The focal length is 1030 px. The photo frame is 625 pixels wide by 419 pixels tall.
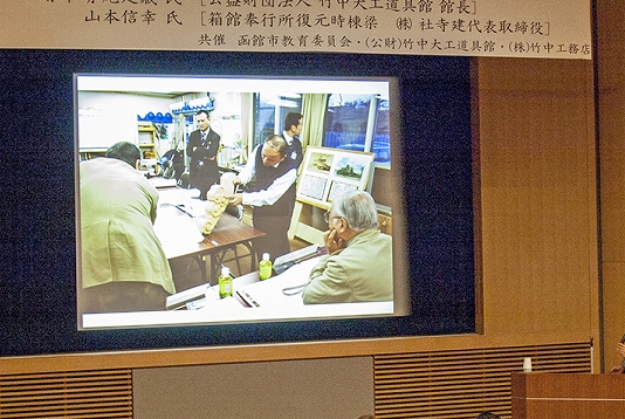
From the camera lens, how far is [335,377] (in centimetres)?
914

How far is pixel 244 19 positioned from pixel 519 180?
3345 mm

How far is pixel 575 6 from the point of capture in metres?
8.09

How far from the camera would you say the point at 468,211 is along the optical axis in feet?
31.7

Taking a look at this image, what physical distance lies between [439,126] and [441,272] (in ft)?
4.45

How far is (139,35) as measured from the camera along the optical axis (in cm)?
741

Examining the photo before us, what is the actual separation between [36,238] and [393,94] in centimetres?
339

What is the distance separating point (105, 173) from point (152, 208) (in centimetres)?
48

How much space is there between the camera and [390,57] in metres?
9.44

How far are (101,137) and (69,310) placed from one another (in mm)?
1463

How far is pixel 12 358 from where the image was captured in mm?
8439

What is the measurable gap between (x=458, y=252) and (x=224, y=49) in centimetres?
329

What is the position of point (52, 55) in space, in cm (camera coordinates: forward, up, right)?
(867, 126, -214)

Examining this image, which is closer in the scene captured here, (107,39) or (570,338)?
(107,39)

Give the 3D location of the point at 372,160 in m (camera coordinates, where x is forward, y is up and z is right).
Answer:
(9.38, 0.44, 0.55)

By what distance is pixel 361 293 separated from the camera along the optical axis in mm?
9303

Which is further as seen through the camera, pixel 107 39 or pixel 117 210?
pixel 117 210

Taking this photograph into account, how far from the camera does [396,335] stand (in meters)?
9.47

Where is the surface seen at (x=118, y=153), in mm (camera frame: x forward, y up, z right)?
(8728, 461, -1614)

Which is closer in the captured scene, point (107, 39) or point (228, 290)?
point (107, 39)

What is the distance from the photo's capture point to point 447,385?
9.46 meters
